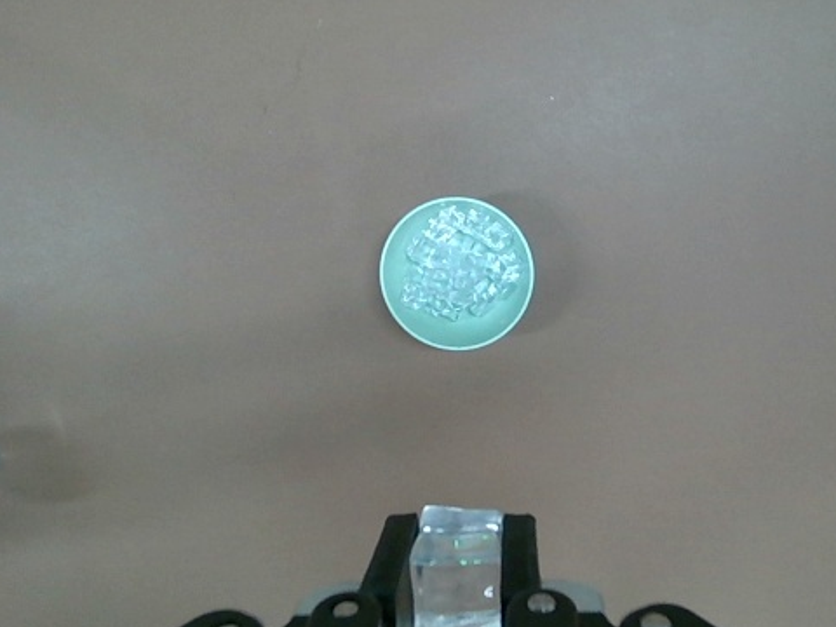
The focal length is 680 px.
### From this vantage point, how far off is the green bowl?
[1] 127.9 cm
[2] 266.8 cm
[3] 61.3 cm
3

### Check whether the green bowl measures more than 6 cm from side to side.
[1] Yes
[2] No
1

